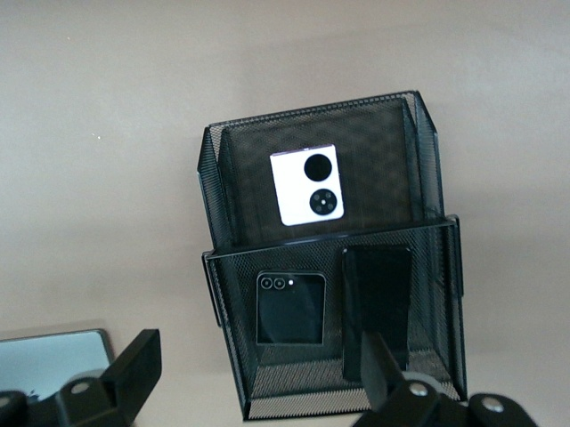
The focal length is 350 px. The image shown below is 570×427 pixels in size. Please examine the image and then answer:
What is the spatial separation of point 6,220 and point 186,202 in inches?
11.30

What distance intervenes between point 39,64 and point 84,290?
334mm

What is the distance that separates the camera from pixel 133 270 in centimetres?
52.3

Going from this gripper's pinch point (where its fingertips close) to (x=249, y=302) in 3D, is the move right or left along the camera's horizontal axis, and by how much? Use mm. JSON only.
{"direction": "left", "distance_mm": 32}

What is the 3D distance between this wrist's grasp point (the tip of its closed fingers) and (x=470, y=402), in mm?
91

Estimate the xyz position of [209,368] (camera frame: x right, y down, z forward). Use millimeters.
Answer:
(-124, 247, 550)

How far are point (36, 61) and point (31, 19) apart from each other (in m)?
0.053

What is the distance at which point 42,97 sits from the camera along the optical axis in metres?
0.479

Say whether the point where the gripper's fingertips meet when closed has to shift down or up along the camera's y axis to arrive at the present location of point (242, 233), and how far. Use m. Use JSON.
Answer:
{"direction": "up", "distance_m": 0.033}

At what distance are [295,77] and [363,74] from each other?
8.9cm

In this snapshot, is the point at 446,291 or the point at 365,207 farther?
the point at 365,207

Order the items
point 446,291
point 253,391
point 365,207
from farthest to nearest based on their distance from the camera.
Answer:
point 365,207, point 253,391, point 446,291

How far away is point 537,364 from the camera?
1.664 ft

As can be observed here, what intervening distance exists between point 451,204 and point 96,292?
0.545 m

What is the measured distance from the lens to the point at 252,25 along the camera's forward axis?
0.440 m

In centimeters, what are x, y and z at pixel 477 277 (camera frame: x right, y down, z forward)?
(27.1, 8.8, 48.6)

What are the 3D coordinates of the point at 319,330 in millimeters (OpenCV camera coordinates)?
(34, 124, 368)

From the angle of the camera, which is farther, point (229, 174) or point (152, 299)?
point (152, 299)

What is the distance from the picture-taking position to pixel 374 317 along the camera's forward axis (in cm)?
36.3

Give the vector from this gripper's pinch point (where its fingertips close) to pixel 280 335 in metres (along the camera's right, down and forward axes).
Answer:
(0.004, 0.071, 0.207)

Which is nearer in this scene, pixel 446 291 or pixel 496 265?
pixel 446 291

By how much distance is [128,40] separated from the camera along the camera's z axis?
1.494 ft

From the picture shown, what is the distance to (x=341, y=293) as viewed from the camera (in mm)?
366

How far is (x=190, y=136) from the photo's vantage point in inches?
18.71

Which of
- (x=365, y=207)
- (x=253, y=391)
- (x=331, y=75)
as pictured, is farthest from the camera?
(x=365, y=207)

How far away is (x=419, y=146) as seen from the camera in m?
0.394

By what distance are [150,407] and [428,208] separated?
544 millimetres
